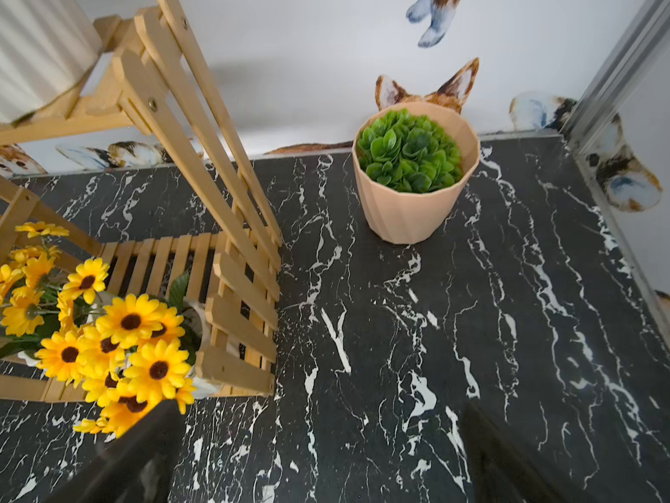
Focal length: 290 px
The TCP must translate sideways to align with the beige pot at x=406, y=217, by 0.095 metres to the right.
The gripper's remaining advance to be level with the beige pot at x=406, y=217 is 0.248 metres.
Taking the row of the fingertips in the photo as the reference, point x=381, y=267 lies above it.
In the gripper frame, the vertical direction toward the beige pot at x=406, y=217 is down.
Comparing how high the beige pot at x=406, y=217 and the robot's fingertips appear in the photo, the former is higher.
